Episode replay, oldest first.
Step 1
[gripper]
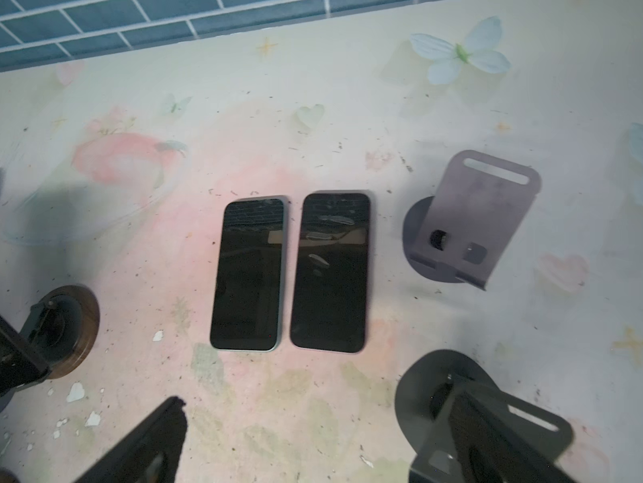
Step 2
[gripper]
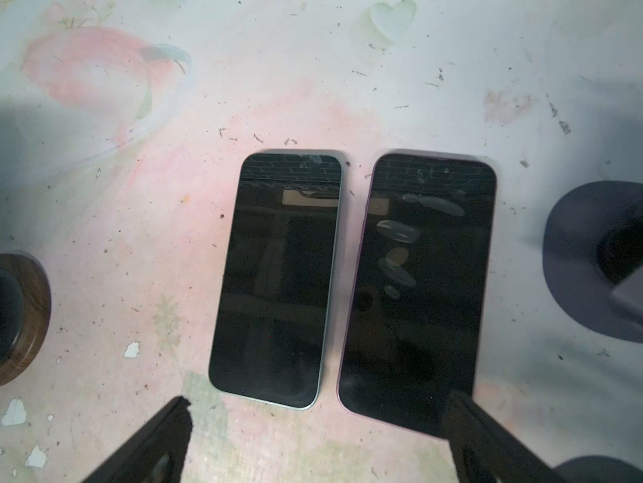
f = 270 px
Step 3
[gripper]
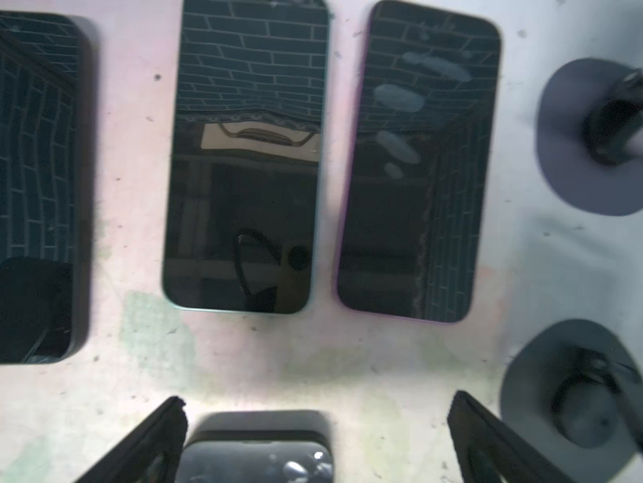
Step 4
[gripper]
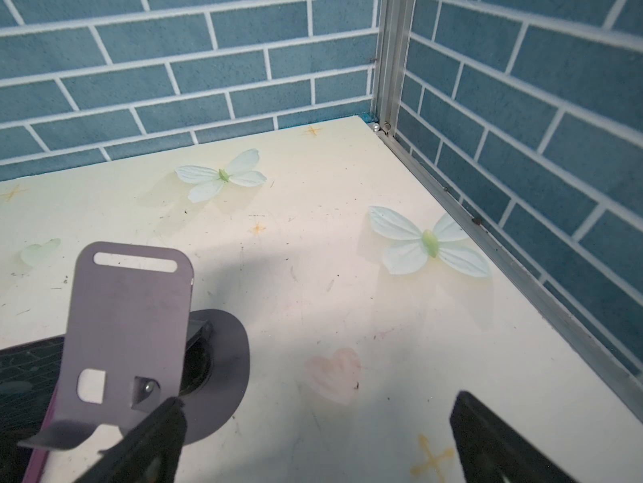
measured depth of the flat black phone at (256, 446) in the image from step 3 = 12.0 centimeters
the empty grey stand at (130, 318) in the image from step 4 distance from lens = 12.2 centimeters
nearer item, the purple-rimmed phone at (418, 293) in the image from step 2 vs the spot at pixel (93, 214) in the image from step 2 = The purple-rimmed phone at (418, 293) in the image from step 2
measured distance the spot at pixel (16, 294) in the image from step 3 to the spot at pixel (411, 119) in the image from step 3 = 20.0 centimeters
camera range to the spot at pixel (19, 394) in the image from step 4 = 15.8 centimeters
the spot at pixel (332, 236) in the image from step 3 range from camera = 13.9 centimeters
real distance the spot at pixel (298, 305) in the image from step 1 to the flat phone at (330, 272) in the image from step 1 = 4.3 centimeters
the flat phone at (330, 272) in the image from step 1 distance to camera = 26.3 centimeters
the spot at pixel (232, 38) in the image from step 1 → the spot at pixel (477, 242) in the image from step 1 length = 42.2 centimeters
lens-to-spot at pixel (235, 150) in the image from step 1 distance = 33.9 centimeters
